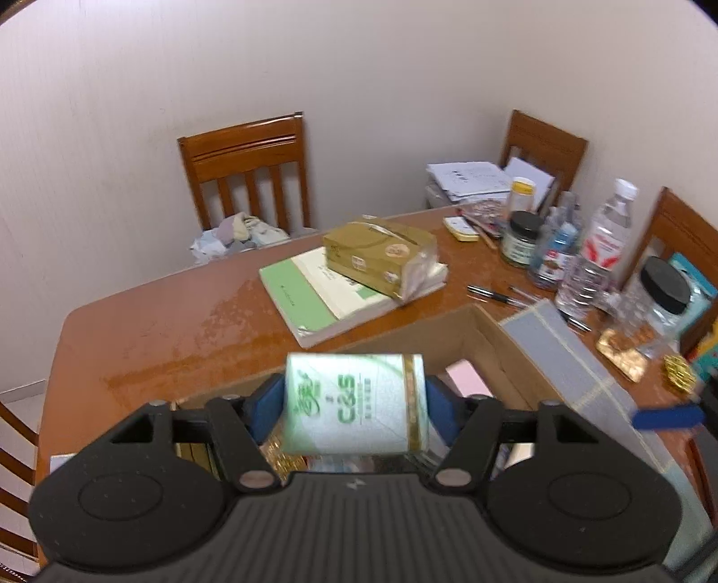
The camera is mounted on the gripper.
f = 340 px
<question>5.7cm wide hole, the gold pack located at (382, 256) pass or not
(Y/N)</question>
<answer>N</answer>
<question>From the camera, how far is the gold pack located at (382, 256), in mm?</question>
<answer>410</answer>
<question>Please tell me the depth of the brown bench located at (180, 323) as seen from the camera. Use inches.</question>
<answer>17.4</answer>
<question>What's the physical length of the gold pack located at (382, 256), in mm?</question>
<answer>144</answer>
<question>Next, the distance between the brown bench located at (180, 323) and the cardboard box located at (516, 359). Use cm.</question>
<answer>43.6</answer>
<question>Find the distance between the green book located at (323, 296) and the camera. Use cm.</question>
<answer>44.7</answer>
